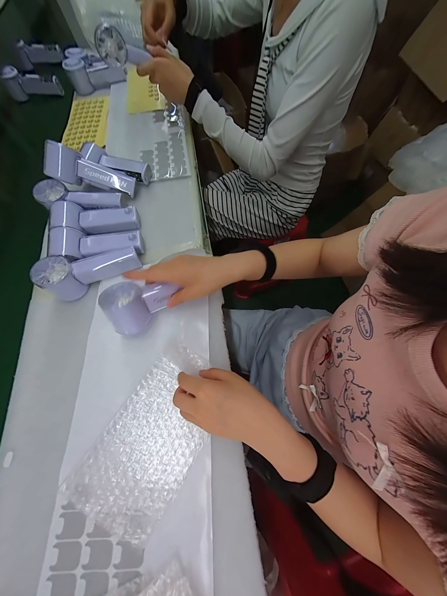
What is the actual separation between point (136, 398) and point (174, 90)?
61.8 centimetres

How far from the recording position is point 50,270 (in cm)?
31.0

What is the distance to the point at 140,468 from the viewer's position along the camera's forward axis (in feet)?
0.81

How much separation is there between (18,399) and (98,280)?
21.0 centimetres

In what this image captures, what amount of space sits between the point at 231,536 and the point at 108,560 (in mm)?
143

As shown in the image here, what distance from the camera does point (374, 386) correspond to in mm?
195

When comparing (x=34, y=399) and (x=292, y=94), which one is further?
(x=292, y=94)

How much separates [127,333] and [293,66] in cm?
56.3

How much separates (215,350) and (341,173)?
1214 millimetres

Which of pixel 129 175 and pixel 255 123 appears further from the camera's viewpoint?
pixel 255 123

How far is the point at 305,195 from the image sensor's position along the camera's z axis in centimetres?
61.5

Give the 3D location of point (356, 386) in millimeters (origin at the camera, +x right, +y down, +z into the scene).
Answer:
(140, 93, 210)

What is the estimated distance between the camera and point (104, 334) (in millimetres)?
309

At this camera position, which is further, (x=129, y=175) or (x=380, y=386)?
(x=129, y=175)

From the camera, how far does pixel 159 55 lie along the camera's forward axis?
42.1 centimetres

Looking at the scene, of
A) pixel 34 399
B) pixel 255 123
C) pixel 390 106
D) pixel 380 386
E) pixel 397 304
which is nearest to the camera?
pixel 397 304

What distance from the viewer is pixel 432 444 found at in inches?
5.34

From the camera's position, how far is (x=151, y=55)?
0.42m

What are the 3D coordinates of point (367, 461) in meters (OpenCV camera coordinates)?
(0.137, 0.155, 0.189)

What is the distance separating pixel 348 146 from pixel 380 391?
4.284 feet

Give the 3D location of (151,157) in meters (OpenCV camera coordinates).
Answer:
(-0.174, -0.339, 0.482)

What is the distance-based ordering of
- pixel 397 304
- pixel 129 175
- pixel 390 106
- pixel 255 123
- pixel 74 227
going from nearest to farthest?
pixel 397 304
pixel 74 227
pixel 129 175
pixel 255 123
pixel 390 106

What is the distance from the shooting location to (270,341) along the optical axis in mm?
462
